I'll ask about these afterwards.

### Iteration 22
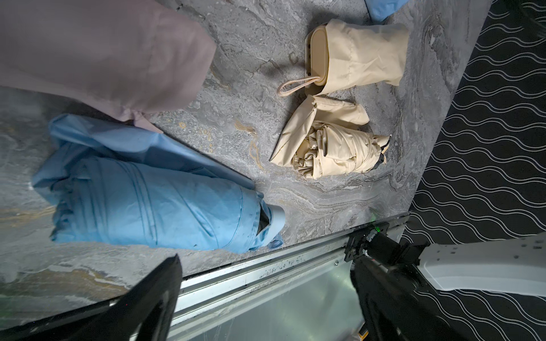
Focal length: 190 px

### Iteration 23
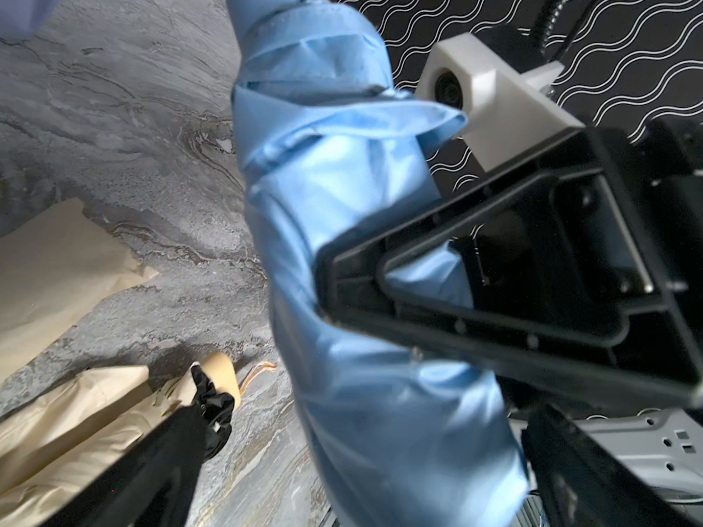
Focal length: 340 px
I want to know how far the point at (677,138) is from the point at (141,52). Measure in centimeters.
46.3 cm
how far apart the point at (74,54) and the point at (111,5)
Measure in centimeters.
8.9 cm
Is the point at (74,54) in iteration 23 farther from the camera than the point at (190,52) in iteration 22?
Yes
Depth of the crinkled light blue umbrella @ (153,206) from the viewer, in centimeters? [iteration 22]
12.8 cm
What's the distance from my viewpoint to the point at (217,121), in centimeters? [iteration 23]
42.7 cm
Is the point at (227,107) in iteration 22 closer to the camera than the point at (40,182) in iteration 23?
Yes
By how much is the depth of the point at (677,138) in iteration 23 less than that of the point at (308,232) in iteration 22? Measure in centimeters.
24.8 cm
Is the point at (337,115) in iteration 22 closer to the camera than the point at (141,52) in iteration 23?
Yes
